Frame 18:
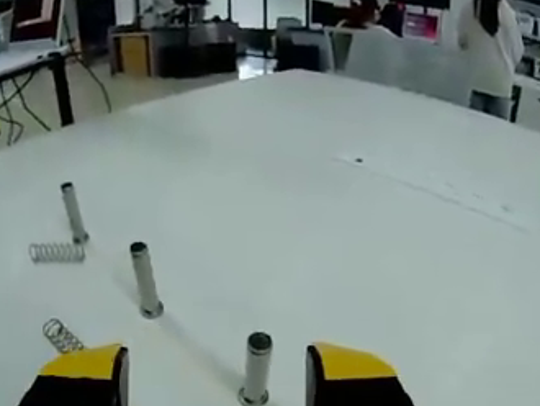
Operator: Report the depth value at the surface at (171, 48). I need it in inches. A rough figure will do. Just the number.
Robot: 180
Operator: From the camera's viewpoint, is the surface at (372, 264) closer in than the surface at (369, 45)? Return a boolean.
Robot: True
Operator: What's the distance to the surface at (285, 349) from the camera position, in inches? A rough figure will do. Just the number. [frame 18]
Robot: 8
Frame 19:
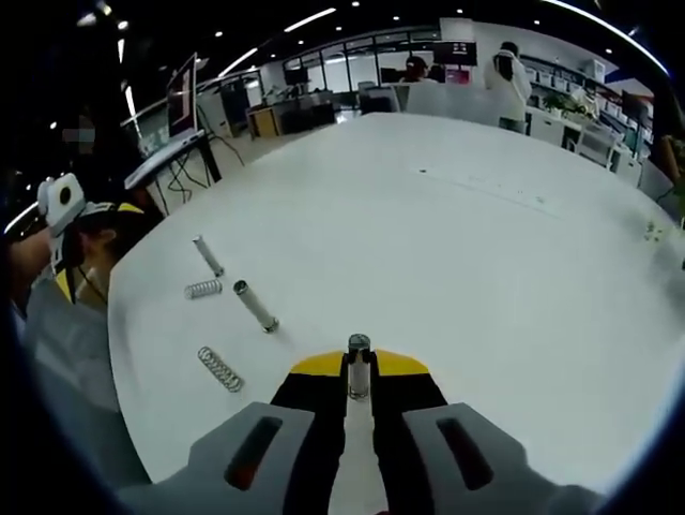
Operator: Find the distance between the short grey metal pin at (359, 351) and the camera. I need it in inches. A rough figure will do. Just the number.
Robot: 4
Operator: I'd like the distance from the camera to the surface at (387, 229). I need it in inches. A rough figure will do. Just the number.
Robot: 10
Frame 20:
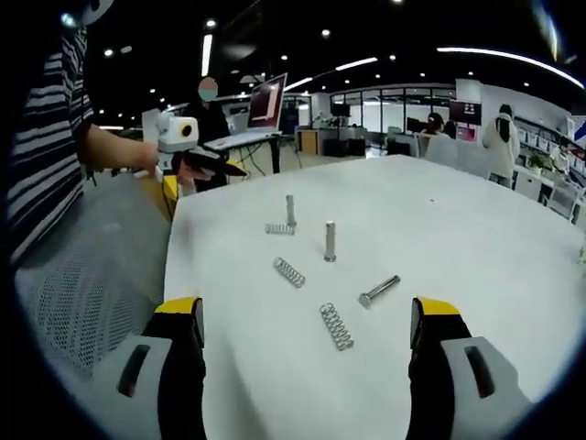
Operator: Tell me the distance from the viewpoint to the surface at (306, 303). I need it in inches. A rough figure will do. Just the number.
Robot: 8
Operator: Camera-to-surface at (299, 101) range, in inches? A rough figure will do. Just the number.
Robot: 200
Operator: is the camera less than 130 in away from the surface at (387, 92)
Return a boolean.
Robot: False
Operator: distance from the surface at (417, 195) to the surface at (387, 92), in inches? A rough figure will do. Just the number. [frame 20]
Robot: 222
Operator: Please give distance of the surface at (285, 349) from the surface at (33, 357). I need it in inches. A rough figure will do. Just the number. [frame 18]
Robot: 7
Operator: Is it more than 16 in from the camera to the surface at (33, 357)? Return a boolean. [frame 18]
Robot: False
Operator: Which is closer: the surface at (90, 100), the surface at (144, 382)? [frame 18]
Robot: surface at (144, 382)
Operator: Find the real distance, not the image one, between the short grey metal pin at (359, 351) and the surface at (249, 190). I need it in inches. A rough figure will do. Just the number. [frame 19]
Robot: 17
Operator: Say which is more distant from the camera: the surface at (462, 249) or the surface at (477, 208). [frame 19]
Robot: surface at (477, 208)
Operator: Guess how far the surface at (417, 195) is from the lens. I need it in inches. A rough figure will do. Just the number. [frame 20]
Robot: 18
